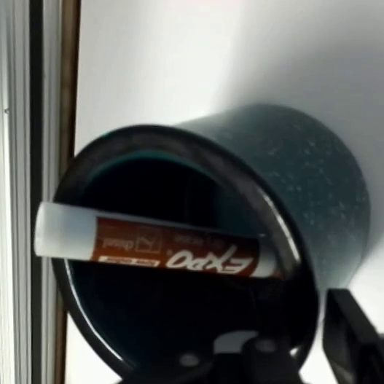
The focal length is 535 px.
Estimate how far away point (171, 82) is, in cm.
25.3
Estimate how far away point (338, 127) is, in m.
0.223
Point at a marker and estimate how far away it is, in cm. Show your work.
Pixel: (159, 237)
Endpoints: (158, 268), (163, 221)
Span in the image = √((163 − 158)² + (268 − 221)²) = 47 px
Real span ≈ 1.7 cm
Distance from the camera = focal length × real span / span in the image = 535 × 1.7 / 47 = 19.4 cm
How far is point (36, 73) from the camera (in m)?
0.262
